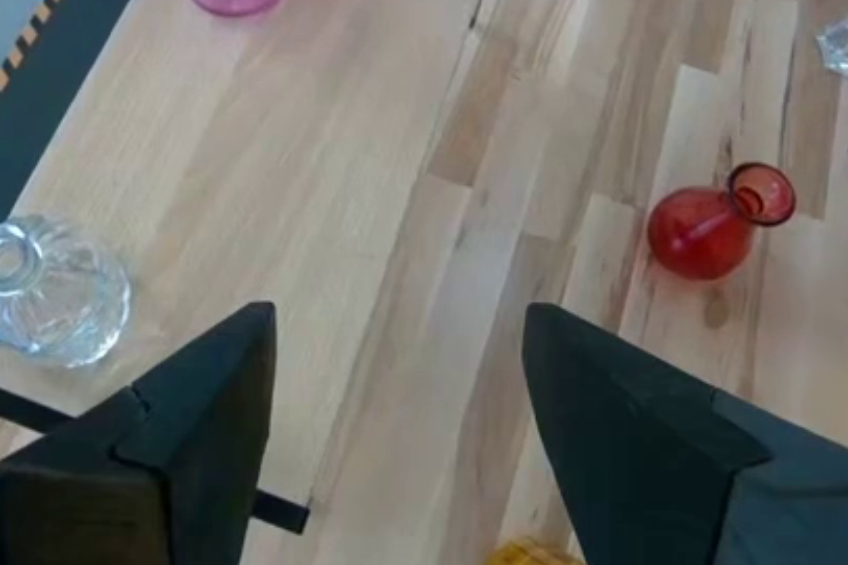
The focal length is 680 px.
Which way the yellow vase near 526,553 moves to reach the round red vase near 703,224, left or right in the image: right.
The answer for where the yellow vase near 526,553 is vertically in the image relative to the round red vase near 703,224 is down.
